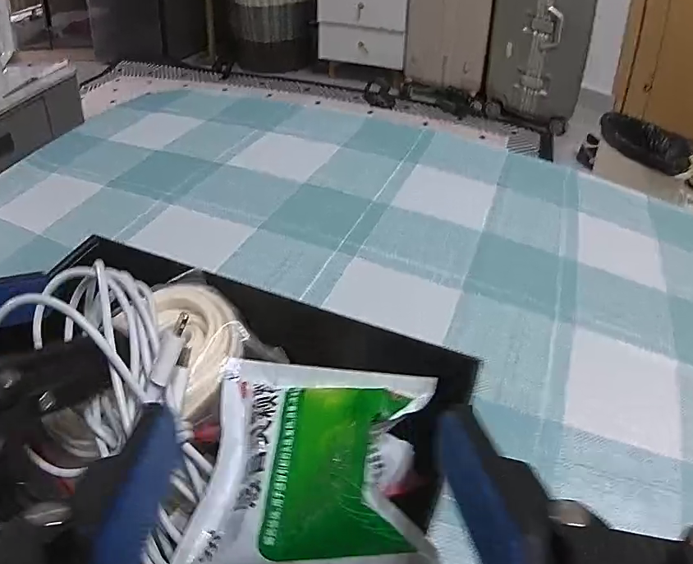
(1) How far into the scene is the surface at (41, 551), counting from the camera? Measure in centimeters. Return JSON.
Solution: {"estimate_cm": 5.8}
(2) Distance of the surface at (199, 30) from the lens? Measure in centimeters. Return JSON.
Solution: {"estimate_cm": 207.2}
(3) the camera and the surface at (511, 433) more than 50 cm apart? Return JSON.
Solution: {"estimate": false}
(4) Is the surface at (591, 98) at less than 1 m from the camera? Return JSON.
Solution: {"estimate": false}
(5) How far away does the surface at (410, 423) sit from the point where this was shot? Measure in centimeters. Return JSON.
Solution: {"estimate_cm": 19.0}
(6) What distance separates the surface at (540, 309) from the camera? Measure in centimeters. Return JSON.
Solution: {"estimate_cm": 30.0}
